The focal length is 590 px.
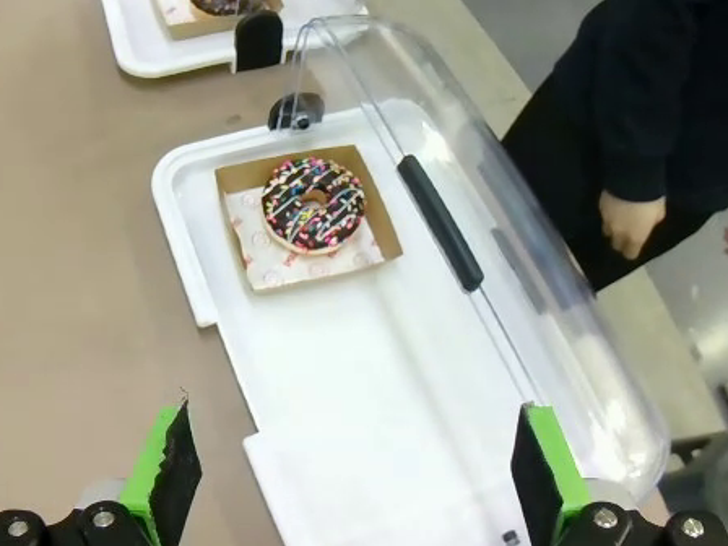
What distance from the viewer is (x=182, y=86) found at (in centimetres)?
60.0

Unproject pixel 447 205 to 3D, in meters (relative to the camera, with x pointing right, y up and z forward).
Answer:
(0.052, 0.042, 0.362)

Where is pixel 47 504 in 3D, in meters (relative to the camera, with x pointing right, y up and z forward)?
(-0.247, -0.185, 0.395)

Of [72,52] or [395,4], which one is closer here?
[72,52]

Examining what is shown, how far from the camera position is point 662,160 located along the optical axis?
52.8cm

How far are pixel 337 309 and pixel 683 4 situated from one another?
0.407 meters

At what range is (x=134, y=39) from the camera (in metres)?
0.602

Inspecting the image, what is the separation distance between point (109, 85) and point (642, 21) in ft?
1.779

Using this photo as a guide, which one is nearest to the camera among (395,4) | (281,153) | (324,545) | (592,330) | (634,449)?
(634,449)

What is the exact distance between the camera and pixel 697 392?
157.6 centimetres

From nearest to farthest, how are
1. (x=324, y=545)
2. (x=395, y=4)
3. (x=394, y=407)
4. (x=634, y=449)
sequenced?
(x=634, y=449), (x=324, y=545), (x=394, y=407), (x=395, y=4)

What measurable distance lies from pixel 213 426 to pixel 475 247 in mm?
255

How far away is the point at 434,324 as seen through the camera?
0.526 meters

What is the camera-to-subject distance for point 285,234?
0.509m

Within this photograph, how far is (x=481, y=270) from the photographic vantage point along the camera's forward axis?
0.335 meters

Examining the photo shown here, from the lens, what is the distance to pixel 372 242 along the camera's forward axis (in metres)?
0.531

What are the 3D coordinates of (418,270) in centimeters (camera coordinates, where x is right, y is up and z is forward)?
(5.1, 0.2, 55.1)

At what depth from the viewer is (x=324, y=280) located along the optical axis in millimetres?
522

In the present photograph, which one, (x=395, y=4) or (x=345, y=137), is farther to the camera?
(x=395, y=4)

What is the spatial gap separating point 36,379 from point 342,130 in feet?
1.243

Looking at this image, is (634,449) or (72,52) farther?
(72,52)

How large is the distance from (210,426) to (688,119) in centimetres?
53.2

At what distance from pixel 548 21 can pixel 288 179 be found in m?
2.224
